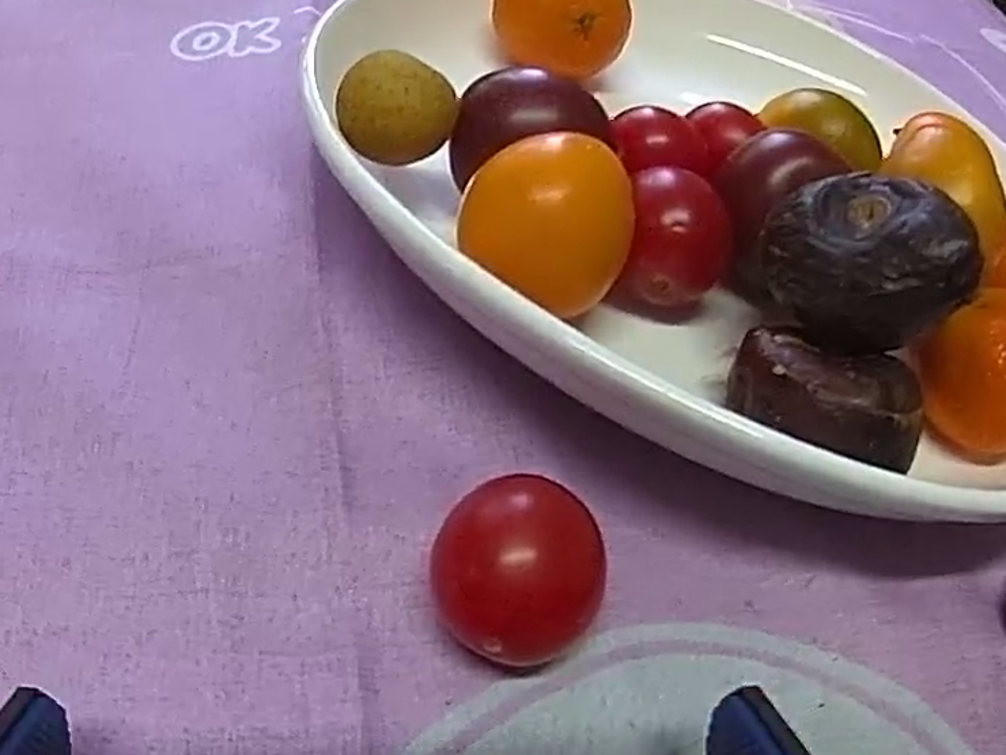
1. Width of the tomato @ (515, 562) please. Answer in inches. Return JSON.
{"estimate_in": 1}
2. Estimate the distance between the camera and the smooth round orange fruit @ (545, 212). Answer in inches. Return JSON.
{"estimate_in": 6}
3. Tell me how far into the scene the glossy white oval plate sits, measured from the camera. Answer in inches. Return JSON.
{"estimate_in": 11}
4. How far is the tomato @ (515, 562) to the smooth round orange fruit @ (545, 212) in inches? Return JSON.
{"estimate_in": 3}
